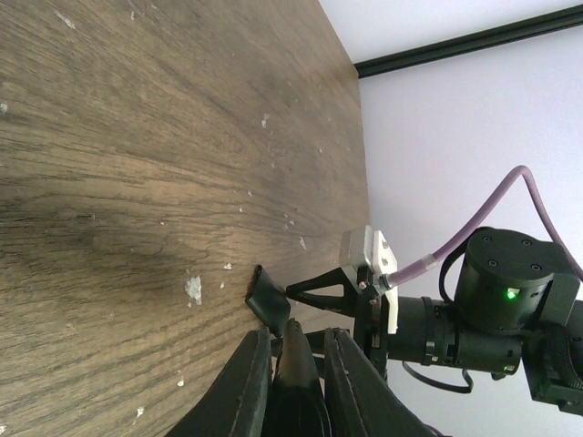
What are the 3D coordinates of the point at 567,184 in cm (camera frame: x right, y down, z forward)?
(54.8, -7.5, 70.8)

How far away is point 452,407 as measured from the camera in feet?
2.523

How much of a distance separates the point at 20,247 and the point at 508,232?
308mm

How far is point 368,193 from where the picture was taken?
0.858 metres

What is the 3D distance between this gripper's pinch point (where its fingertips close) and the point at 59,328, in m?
0.122

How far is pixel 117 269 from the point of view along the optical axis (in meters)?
0.187

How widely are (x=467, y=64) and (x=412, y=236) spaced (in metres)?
0.409

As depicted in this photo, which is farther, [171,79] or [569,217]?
[569,217]

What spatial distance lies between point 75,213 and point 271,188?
217 millimetres

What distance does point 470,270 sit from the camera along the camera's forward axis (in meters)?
0.260

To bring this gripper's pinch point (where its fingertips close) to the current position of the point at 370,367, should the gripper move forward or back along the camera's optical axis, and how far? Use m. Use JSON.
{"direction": "back", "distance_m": 0.027}

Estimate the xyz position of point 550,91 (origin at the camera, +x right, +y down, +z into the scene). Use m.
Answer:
(0.530, -0.270, 0.732)

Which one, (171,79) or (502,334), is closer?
(171,79)

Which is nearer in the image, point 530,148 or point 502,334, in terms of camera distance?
point 502,334

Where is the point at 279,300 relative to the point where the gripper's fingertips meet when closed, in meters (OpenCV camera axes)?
(-0.016, 0.042, 0.249)

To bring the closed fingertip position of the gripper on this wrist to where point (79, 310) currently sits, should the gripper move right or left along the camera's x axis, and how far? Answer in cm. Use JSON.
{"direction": "left", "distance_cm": 10.1}

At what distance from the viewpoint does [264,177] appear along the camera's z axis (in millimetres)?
355

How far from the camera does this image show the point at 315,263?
466mm

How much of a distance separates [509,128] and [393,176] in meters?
0.260

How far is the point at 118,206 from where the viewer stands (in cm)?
19.1

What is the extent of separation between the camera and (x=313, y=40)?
55.0cm

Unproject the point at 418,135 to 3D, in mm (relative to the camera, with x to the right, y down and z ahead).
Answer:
(286, -201, 826)

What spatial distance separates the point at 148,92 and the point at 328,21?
0.535 m

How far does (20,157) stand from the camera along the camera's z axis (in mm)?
148

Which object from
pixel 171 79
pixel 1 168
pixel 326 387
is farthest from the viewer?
pixel 171 79

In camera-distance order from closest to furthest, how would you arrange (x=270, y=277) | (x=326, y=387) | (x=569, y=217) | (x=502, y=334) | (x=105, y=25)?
(x=326, y=387) < (x=105, y=25) < (x=502, y=334) < (x=270, y=277) < (x=569, y=217)

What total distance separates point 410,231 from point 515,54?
444 millimetres
